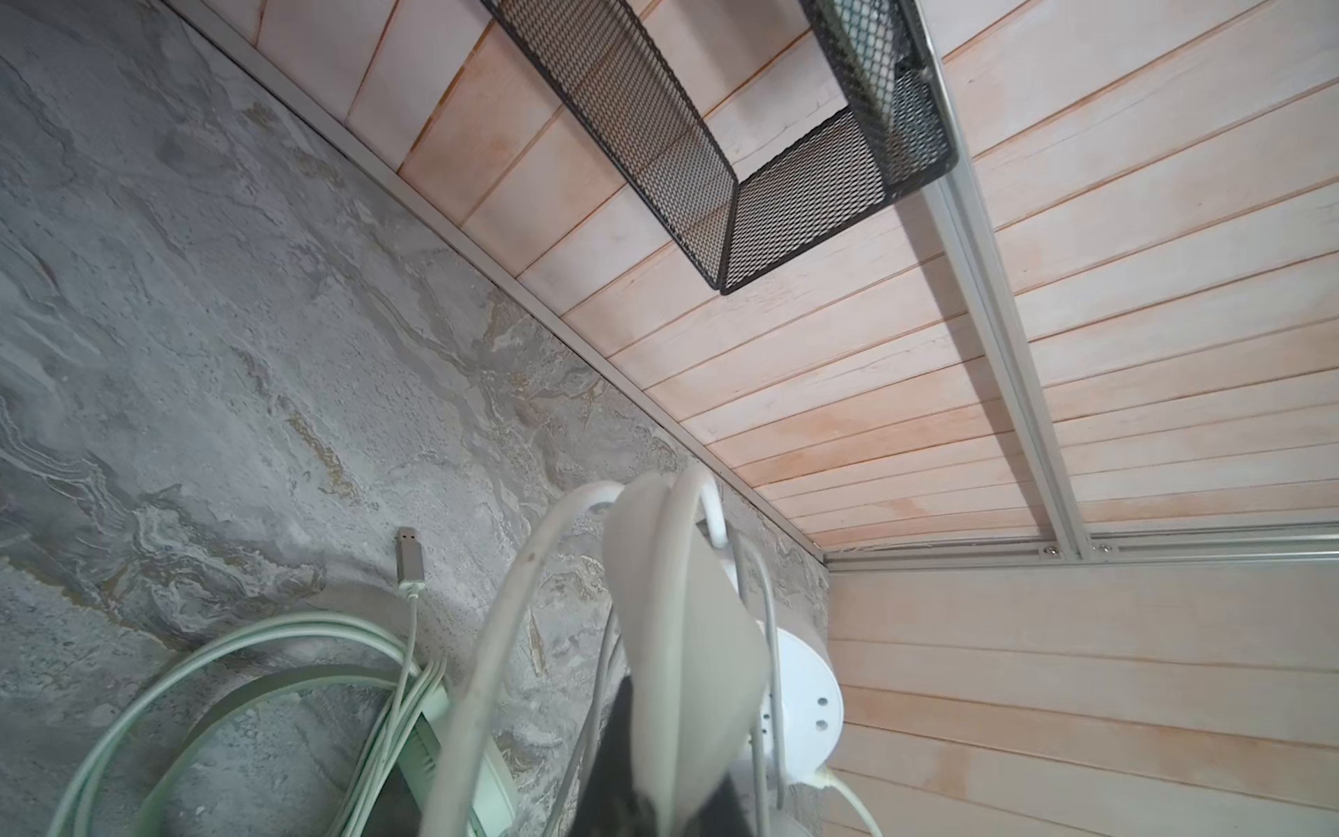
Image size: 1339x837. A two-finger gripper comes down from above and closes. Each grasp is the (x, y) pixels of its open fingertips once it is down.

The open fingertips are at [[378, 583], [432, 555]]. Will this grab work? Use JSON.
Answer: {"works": true}

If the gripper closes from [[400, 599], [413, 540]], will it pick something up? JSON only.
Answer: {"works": false, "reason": "finger_hits_object"}

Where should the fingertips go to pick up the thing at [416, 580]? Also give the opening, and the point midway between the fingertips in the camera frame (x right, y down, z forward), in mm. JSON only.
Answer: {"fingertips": [[377, 568], [432, 568]], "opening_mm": 39, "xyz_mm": [-187, 96, 353]}

